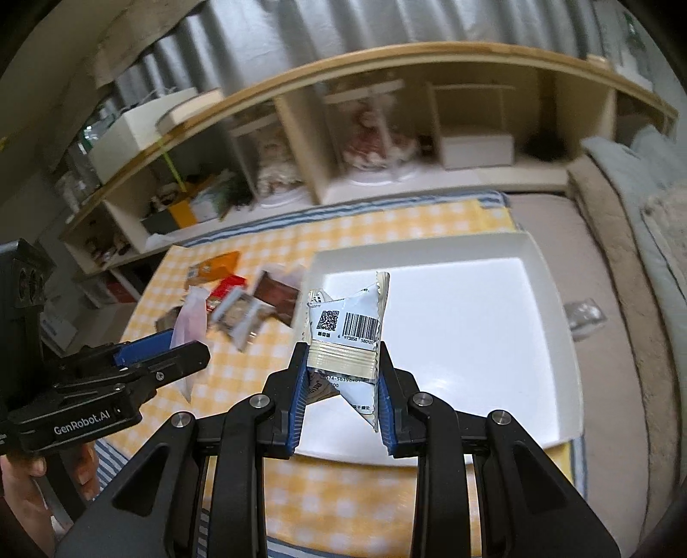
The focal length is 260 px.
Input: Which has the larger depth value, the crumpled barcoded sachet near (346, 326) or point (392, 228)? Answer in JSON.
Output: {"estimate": "point (392, 228)"}
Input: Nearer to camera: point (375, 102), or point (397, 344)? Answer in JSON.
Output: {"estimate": "point (397, 344)"}
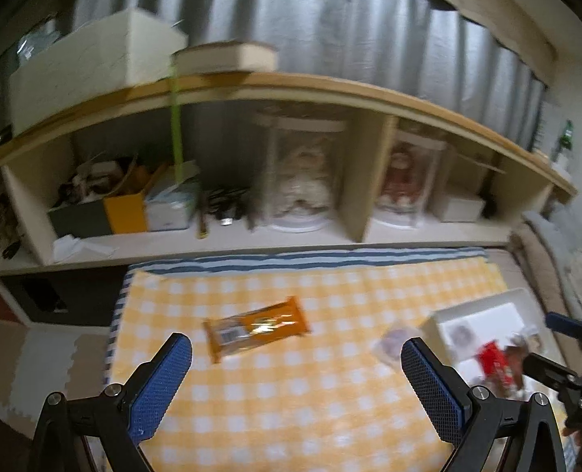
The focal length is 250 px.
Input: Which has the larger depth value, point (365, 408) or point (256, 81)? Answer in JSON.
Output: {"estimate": "point (256, 81)"}
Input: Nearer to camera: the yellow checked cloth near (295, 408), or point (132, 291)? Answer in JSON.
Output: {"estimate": "yellow checked cloth near (295, 408)"}
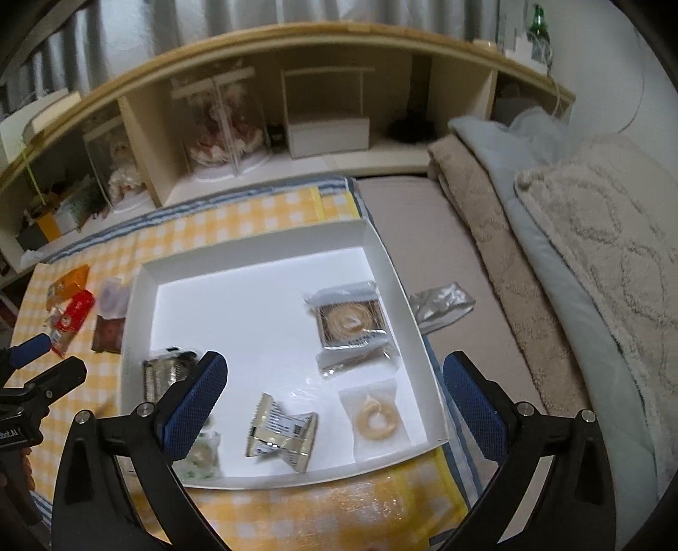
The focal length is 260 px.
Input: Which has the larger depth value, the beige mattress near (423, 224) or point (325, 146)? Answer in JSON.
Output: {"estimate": "point (325, 146)"}
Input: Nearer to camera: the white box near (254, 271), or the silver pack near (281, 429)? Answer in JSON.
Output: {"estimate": "silver pack"}
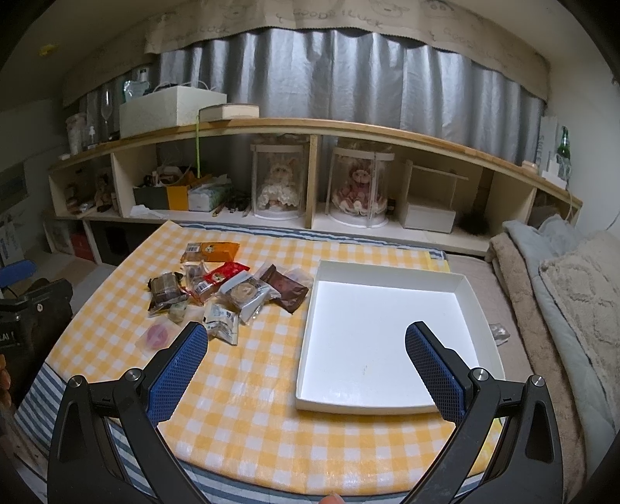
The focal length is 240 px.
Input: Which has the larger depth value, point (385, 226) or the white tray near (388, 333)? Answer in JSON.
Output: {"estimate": "point (385, 226)"}
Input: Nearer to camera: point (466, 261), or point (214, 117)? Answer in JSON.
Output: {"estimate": "point (214, 117)"}
